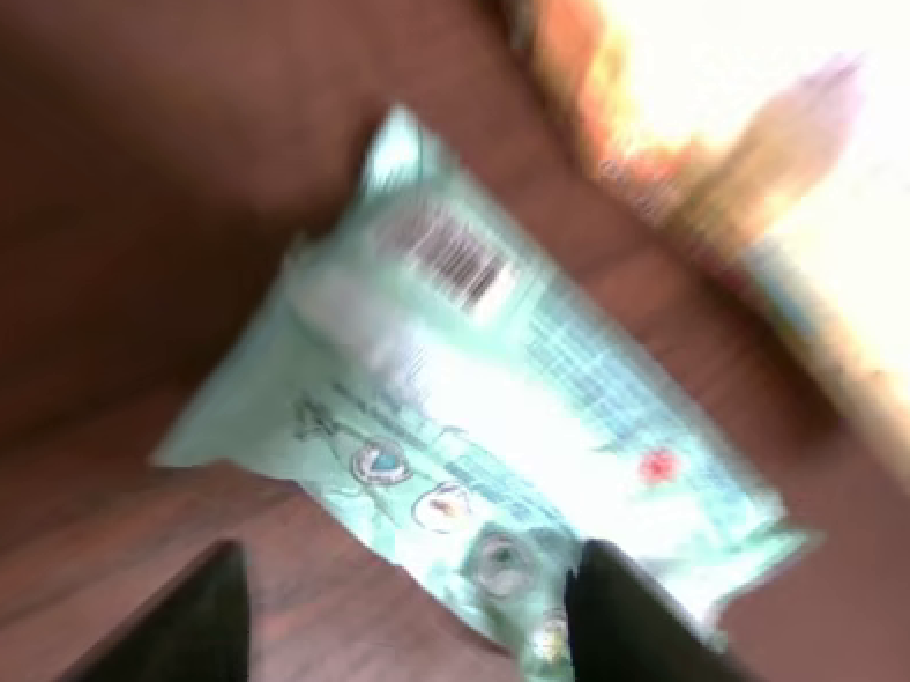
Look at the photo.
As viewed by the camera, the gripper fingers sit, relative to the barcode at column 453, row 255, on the left.
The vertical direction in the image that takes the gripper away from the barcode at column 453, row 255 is down.
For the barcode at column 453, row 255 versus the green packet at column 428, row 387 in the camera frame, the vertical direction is up.
